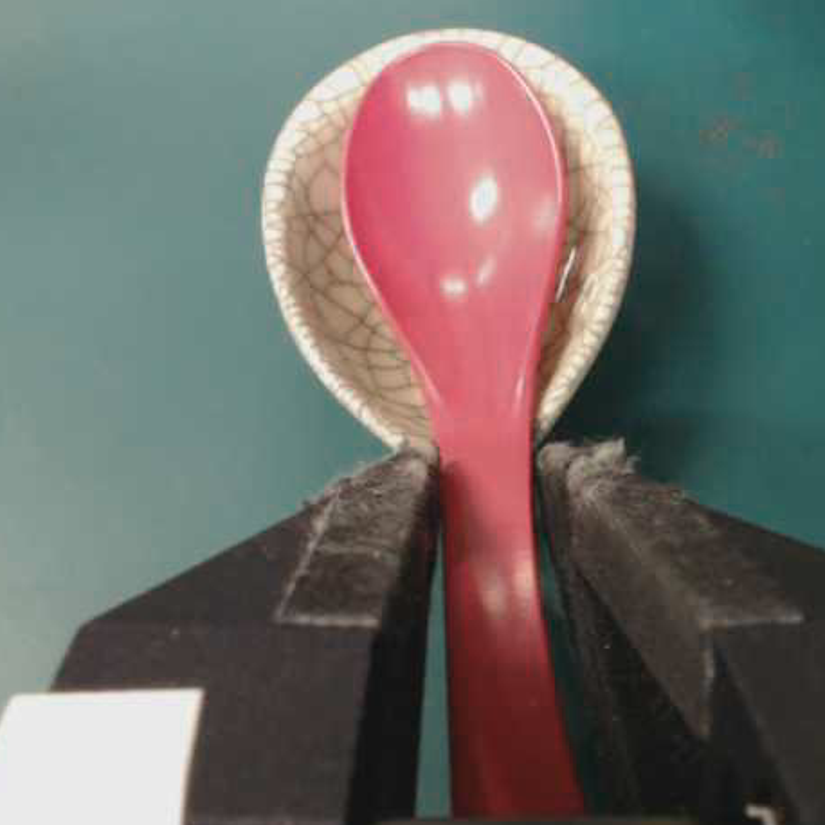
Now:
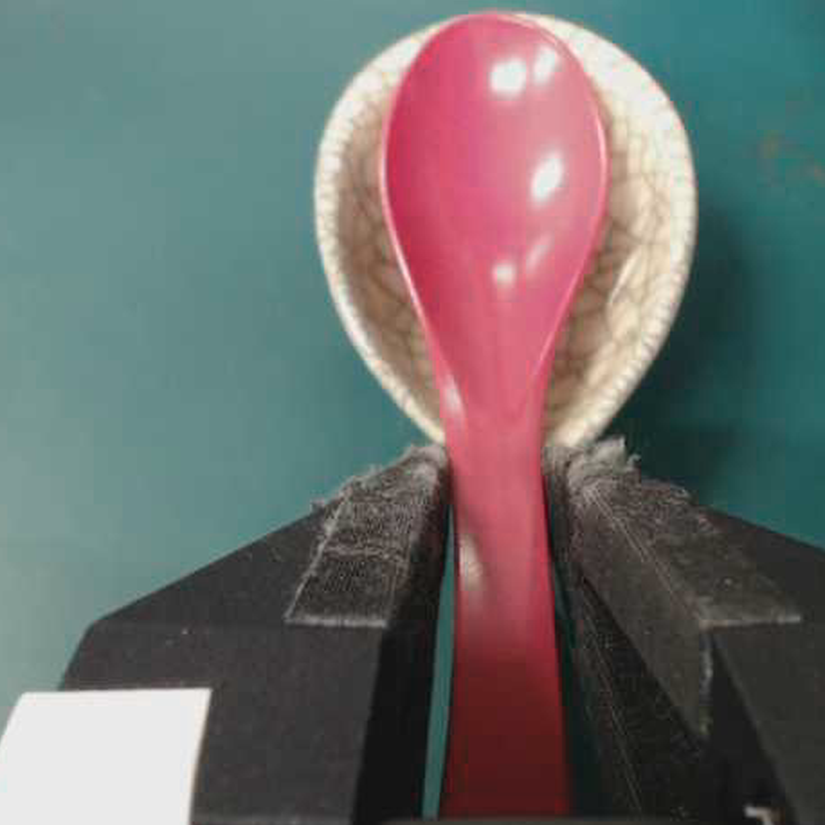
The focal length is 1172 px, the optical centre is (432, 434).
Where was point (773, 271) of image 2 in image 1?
[728, 249]
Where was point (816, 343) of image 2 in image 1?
[776, 315]
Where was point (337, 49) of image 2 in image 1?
[286, 81]
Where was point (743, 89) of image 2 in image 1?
[686, 74]
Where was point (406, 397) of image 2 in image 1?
[361, 408]
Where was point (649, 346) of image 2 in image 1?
[596, 333]
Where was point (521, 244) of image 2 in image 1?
[465, 248]
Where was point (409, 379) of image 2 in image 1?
[366, 391]
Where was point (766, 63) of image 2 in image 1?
[707, 46]
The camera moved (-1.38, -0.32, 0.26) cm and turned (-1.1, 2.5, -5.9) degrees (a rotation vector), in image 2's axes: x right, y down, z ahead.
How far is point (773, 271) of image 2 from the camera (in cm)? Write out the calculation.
Match in image 1: (728, 249)
Lens distortion: small
Corrected for the turn = (728, 249) rotated by (1.1, -2.5, 5.9) degrees = (693, 257)
Parallax in x = 693 - 773 = -80 px
Pixels from centre = 693 - 432 = 261 px
Depth = (focal length * move right - pixels from centre * move ahead) / parallax = (1172 * (-1.38) - 261 * 0.26) / (-80) = (-1617.36 - 67.86) / (-80) = -1685.22 / (-80) = 21.1 cm
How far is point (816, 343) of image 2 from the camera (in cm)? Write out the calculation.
Match in image 1: (776, 315)
Lens distortion: small
Corrected for the turn = (776, 315) rotated by (1.1, -2.5, 5.9) degrees = (733, 327)
Parallax in x = 733 - 816 = -83 px
Pixels from centre = 733 - 432 = 301 px
Depth = (focal length * move right - pixels from centre * move ahead) / parallax = (1172 * (-1.38) - 301 * 0.26) / (-83) = (-1617.36 - 78.26) / (-83) = -1695.62 / (-83) = 20.4 cm
